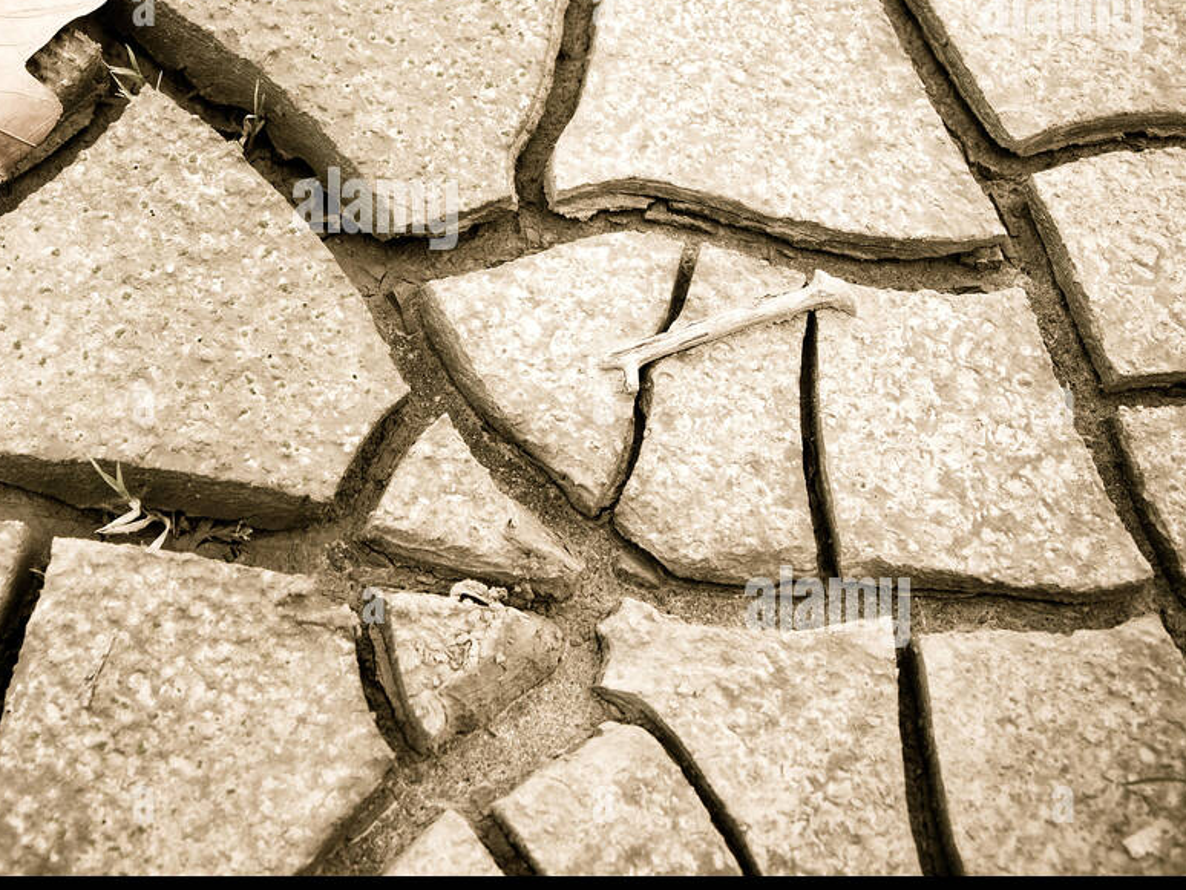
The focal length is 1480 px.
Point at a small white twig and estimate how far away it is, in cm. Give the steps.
Position in the image: (731, 323)
Opposite edges: (606, 365), (845, 285)
Size in pixels = √((845 − 606)² + (365 − 285)²) = 252 px
Real size ≈ 8.6 cm
Distance = focal length × real size / size in pixels = 1480 × 8.6 / 252 = 50.5 cm
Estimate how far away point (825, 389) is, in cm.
50.1
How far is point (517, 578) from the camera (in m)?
0.470
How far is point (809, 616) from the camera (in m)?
0.471
